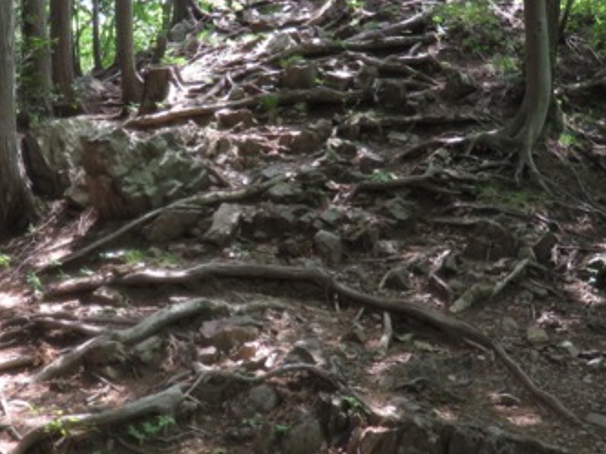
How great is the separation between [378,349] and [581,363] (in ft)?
4.62

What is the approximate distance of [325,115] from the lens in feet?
33.3

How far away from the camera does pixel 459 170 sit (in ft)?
27.9

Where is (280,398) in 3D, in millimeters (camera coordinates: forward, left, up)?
(5155, 163, -1116)

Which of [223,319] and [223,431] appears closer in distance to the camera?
[223,431]

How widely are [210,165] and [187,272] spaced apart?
7.29 feet

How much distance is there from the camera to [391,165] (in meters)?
8.83

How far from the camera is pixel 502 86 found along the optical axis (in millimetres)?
10247

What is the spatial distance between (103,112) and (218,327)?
32.7ft

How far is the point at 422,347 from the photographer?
6009mm

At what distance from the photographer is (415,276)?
703 centimetres

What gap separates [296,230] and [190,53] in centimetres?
699

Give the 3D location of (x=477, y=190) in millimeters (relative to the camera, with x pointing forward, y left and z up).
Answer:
(8273, -1677, 358)

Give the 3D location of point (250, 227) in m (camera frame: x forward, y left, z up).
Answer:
(7.48, 0.51, 0.00)

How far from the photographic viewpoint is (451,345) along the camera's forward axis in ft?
19.9

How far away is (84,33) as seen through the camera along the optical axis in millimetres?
40020

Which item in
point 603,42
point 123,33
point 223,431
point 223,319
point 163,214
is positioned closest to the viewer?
point 223,431

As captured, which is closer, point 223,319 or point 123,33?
point 223,319

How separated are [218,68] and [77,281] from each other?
5.87 m

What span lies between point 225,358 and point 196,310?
55 cm

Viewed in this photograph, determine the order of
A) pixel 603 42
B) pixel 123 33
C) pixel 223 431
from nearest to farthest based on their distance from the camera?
pixel 223 431, pixel 603 42, pixel 123 33

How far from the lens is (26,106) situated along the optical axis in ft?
37.6
